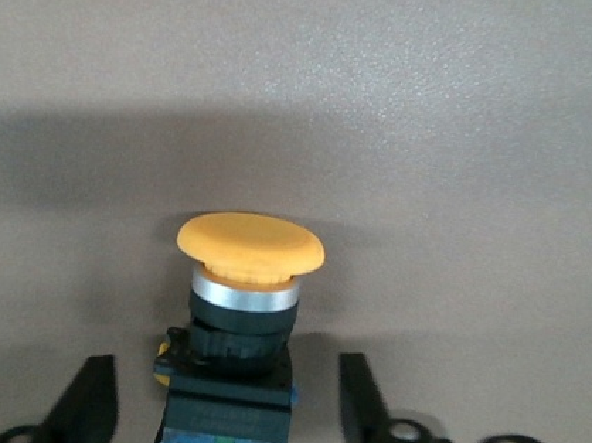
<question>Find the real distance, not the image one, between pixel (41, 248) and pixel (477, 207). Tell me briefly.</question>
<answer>Pixel (41, 248) and pixel (477, 207) sit about 5.2 inches from each other.</answer>
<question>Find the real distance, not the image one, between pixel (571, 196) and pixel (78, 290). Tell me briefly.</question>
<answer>Pixel (571, 196) and pixel (78, 290) sit about 5.9 inches from each other.</answer>
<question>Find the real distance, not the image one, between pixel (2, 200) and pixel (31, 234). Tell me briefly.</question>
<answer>Pixel (2, 200) and pixel (31, 234) sit about 0.5 inches from each other.</answer>
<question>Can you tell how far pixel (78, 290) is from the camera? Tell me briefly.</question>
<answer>Seen from the camera, pixel (78, 290) lies at a depth of 6.4 inches.</answer>
